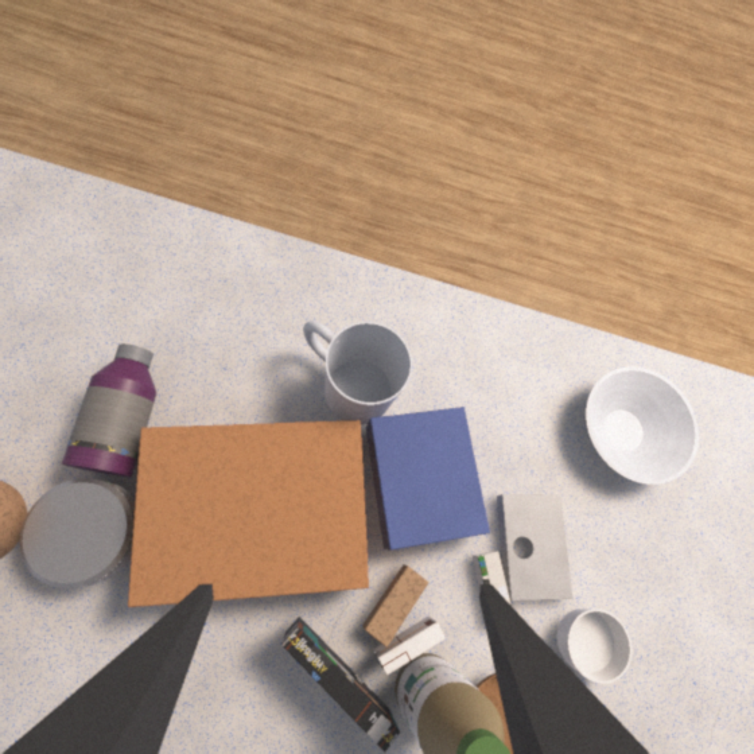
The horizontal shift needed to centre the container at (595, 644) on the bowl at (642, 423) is 20.7 cm.
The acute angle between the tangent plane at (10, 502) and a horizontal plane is 85°.
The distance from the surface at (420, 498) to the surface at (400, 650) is 12.1 cm.
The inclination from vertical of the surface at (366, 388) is 90°.
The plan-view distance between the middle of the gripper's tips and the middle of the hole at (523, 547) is 18.3 cm.
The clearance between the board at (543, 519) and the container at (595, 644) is 1.1 cm.
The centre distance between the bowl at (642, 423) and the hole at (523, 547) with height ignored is 17.0 cm.
